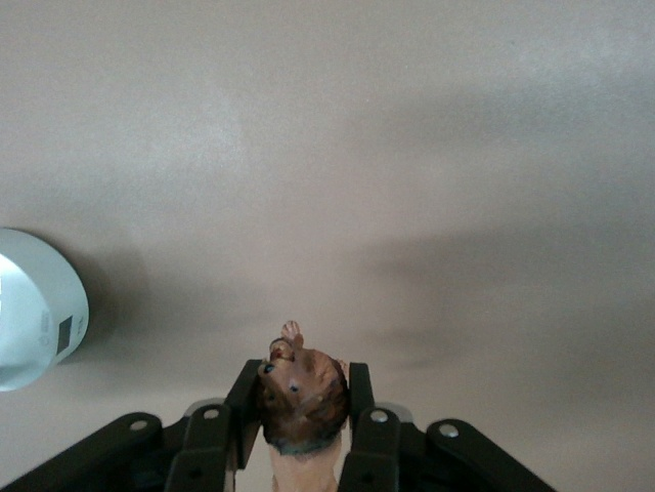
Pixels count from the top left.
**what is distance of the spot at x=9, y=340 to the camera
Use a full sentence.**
From where the picture was taken, the spot at x=9, y=340 is about 282mm away.

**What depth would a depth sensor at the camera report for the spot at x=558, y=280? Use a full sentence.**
The spot at x=558, y=280 is at a depth of 277mm.

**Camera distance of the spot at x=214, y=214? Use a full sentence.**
Along the camera's viewing axis, the spot at x=214, y=214 is 281mm out.

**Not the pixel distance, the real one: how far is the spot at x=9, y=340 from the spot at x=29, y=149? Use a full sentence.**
A straight line from the spot at x=9, y=340 to the spot at x=29, y=149 would be 137mm long.

